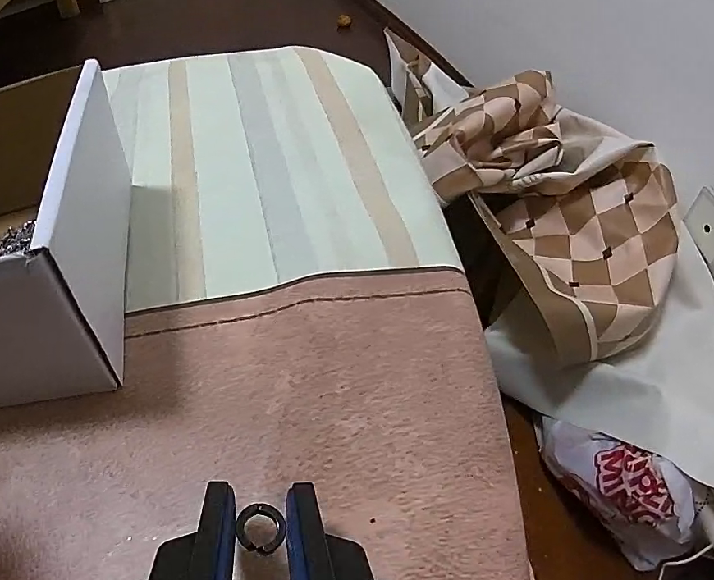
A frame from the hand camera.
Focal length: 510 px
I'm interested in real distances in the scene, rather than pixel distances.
Report the point-to-point distance between point (484, 292) and point (423, 198). Reply in plain English. About 44.7 centimeters apart.
I want to know how far point (367, 508) is from the camera. Reply in plain English. 14.1 centimeters or so.
Work out which of point (620, 54) and point (423, 198) is closer to the camera. Reply in plain English. That's point (423, 198).
Say which is more distant from the camera: point (497, 367) or point (129, 527). Reply in plain English. Point (497, 367), by depth.
Where along the depth axis is point (484, 292), counting from the camera? Reply in plain English. Somewhere near 65.8 centimeters.
Depth reading at point (27, 36)? Reply in plain English. It's 155.4 centimeters away.
